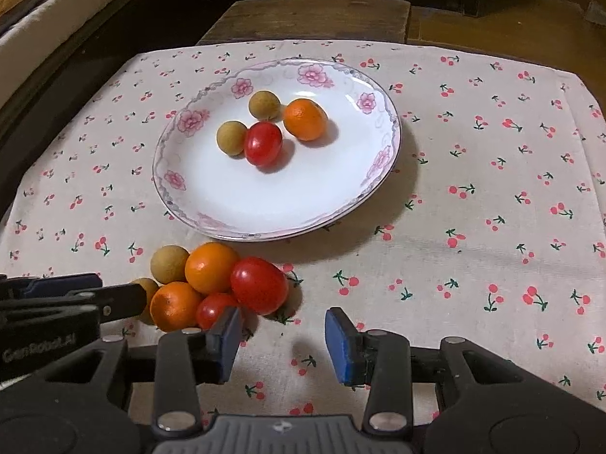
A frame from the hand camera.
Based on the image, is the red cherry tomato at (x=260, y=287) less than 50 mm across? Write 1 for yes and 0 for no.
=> 1
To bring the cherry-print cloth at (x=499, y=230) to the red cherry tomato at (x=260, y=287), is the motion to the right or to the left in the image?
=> left
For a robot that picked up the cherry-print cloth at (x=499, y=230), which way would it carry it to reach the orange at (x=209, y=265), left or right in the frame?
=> left
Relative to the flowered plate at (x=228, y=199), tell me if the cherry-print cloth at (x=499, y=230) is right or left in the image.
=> right
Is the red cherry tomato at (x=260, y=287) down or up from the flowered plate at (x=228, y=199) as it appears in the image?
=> down
